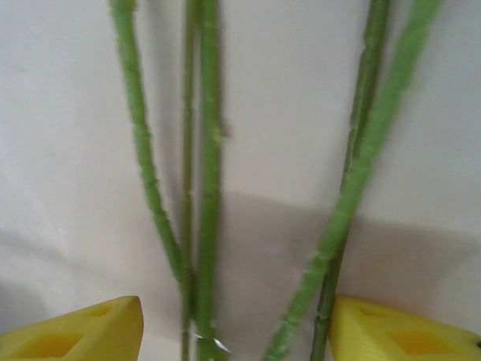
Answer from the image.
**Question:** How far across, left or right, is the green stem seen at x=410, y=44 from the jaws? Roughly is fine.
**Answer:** 0.04 metres right

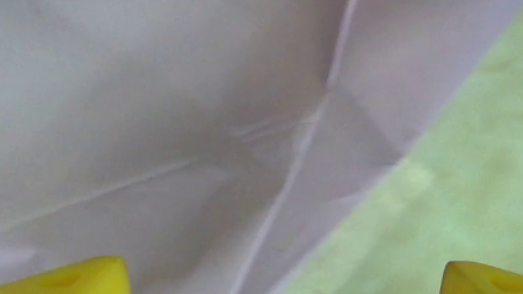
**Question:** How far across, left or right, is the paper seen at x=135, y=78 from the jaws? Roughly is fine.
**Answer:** 0.05 metres left

